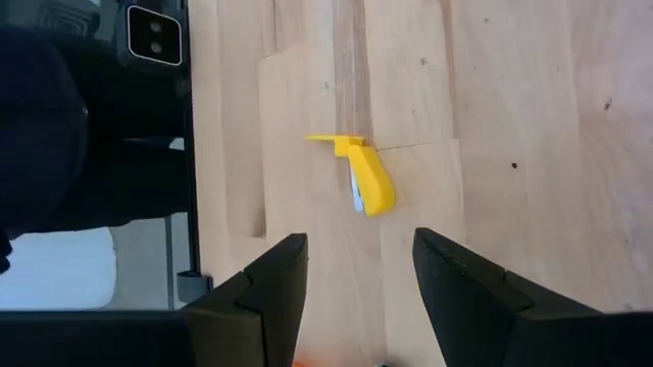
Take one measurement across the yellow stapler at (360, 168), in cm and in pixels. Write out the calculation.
Real size ≈ 5.1 cm
Edges: (333, 135), (391, 207)
Size in the image = √((391 - 333)² + (207 - 135)²) = 92 px
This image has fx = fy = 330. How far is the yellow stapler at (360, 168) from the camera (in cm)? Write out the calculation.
Distance = focal length · real size / size in the image = 330 · 5.1 / 92 = 18.3 cm
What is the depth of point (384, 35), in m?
0.184
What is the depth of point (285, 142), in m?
0.232
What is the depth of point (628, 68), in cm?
12.3
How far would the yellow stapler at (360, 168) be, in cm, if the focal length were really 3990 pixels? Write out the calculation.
Distance = focal length · real size / size in the image = 3990 · 5.1 / 92 = 221.2 cm
